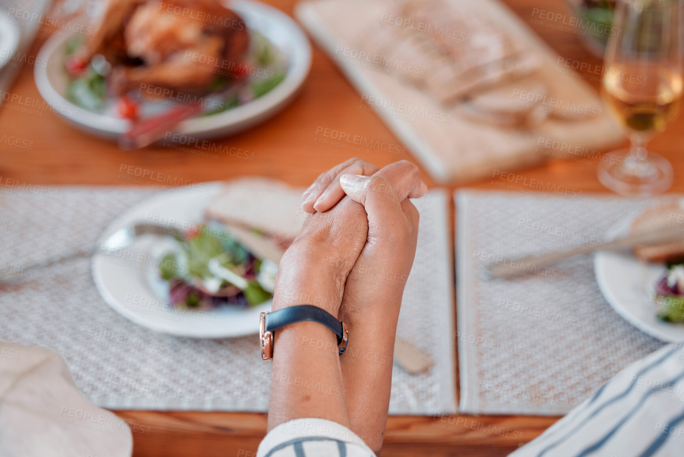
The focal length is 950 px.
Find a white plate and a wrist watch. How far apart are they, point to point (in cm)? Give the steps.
White plate: at (142, 273), depth ≈ 92.7 cm
Wrist watch: at (298, 316), depth ≈ 69.7 cm
Offset in the image plane ≈ 16.5 cm
Depth offset = 92.7 - 69.7 = 23.0 cm
Distance = √(offset in the image plane² + depth offset²) = √(16.5² + 23.0²) = 28.3 cm
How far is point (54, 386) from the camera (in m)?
0.702
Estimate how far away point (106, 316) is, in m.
0.899
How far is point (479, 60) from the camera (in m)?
1.223
